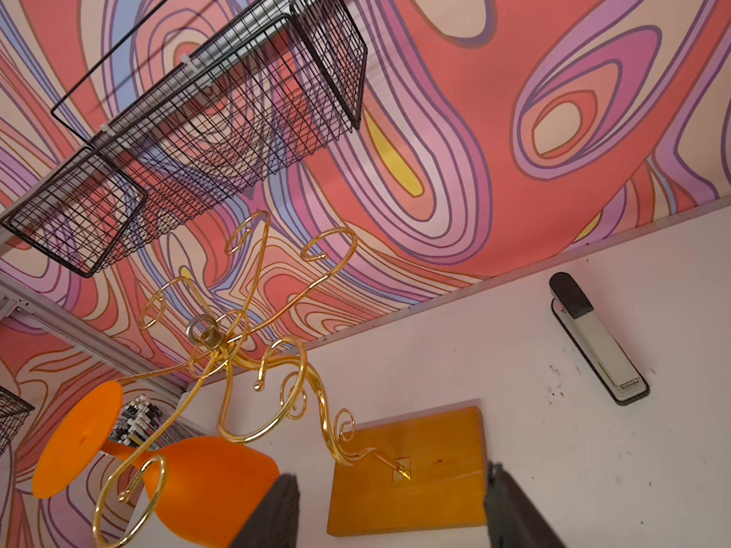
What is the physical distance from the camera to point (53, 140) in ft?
1.824

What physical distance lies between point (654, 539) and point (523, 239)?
1.221 feet

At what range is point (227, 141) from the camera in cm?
52.7

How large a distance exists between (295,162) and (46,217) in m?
0.422

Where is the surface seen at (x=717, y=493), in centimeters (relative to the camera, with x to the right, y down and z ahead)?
(31.2, 18.2, 31.9)

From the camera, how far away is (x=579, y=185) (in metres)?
0.508

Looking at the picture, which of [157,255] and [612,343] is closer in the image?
[612,343]

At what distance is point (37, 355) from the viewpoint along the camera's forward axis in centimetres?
76.5

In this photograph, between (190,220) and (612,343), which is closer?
(612,343)

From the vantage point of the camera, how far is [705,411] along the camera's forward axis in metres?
0.357

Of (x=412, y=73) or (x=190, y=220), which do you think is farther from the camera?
(x=190, y=220)

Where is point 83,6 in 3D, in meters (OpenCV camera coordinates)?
(-0.312, -0.279, 0.442)

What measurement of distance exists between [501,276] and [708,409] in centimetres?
30.4

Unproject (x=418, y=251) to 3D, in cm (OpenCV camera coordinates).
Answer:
(8.7, -3.4, 61.8)

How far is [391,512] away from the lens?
1.488ft

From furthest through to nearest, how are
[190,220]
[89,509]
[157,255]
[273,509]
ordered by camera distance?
[89,509], [157,255], [190,220], [273,509]

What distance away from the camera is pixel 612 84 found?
16.62 inches

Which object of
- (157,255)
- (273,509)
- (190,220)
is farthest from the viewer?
(157,255)

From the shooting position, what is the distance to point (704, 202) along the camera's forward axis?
502 millimetres

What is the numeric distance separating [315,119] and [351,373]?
15.16 inches

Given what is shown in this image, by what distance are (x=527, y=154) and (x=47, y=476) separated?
55.4 cm

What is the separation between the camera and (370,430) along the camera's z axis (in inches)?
21.16

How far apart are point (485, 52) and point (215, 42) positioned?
288 millimetres
